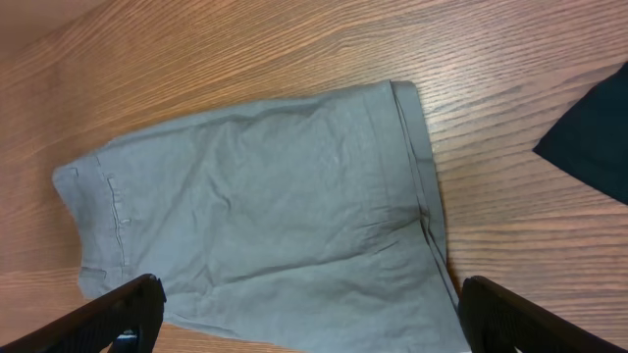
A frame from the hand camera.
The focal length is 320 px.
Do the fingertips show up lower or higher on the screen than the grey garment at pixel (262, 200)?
Lower.
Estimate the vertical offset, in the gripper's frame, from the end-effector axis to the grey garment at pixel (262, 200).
Down: 11.2 cm.
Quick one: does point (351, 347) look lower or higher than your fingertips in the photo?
Lower.
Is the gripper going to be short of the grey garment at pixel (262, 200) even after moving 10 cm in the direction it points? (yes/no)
Yes.
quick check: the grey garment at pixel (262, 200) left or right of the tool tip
left
